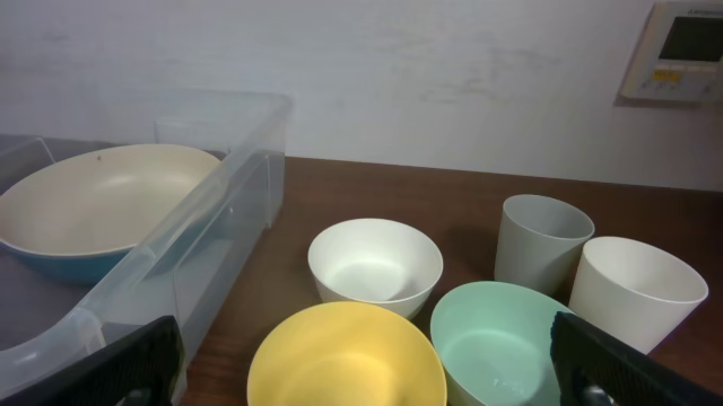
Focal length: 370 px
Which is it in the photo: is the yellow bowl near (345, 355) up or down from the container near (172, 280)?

down

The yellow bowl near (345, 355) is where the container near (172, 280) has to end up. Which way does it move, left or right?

right

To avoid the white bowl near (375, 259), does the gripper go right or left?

left

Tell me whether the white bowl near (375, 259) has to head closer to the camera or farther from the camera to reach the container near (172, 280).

closer

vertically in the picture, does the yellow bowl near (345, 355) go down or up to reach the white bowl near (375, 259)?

up

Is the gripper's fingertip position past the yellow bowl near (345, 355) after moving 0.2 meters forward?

yes

